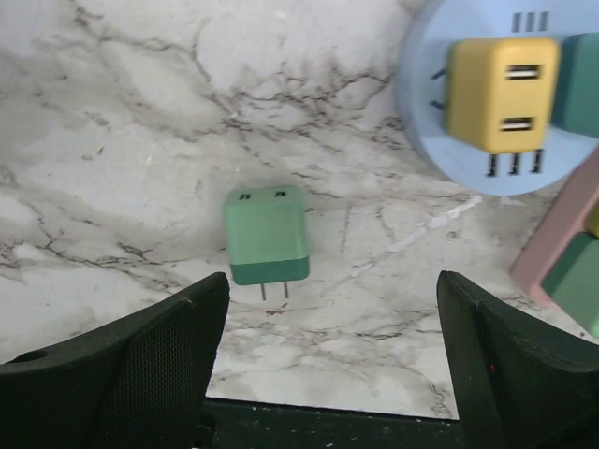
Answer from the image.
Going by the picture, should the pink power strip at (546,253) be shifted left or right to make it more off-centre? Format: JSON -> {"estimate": "right"}
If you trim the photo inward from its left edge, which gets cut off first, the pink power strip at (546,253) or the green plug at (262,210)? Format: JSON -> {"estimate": "the green plug"}
